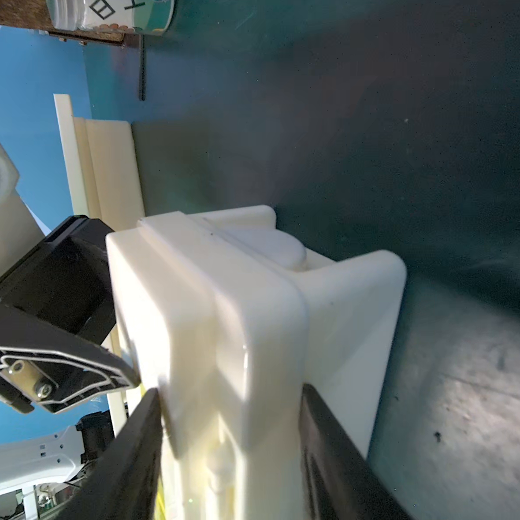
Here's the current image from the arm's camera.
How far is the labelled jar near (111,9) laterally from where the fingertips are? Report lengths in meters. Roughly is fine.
left 0.09 meters

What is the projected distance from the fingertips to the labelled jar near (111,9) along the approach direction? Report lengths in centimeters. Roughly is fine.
21 centimeters

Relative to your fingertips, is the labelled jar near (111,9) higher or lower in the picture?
higher

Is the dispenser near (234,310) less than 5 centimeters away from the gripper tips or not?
yep

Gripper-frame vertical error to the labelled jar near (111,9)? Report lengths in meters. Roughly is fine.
up 0.14 meters

